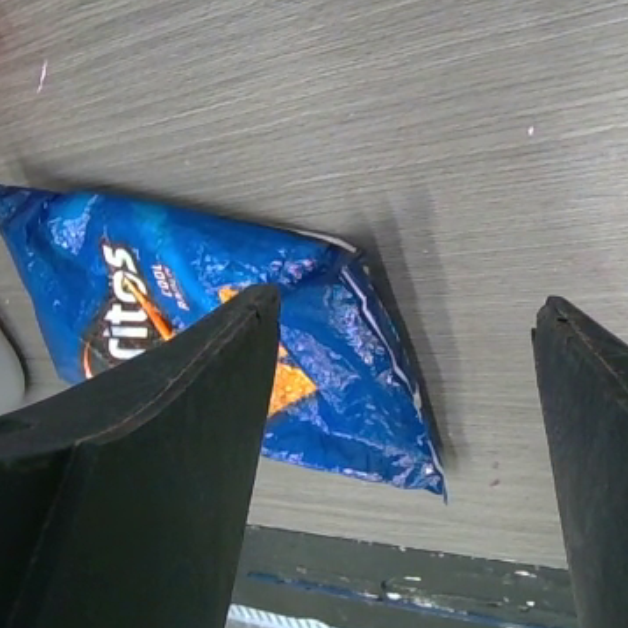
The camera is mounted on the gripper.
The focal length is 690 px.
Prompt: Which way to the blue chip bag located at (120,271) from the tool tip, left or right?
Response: left

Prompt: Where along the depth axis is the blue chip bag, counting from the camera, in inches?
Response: 17.3 inches

